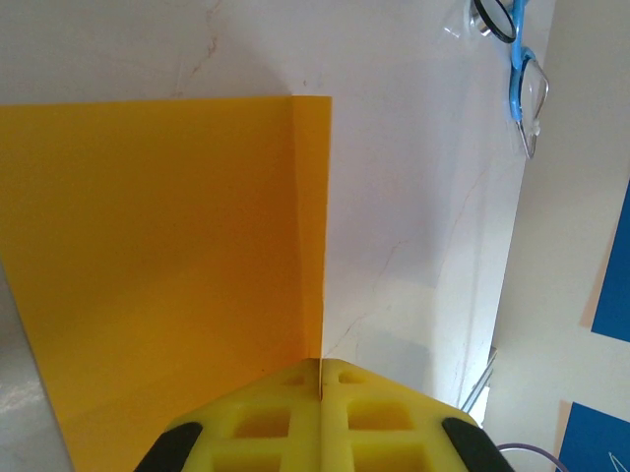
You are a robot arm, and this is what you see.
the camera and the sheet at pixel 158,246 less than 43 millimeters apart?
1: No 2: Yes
1
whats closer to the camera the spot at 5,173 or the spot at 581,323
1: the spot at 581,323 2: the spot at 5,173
2
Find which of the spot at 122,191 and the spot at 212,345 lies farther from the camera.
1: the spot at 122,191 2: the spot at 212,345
2
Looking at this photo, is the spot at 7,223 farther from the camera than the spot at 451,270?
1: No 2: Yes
1
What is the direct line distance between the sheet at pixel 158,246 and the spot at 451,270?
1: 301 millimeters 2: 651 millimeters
1
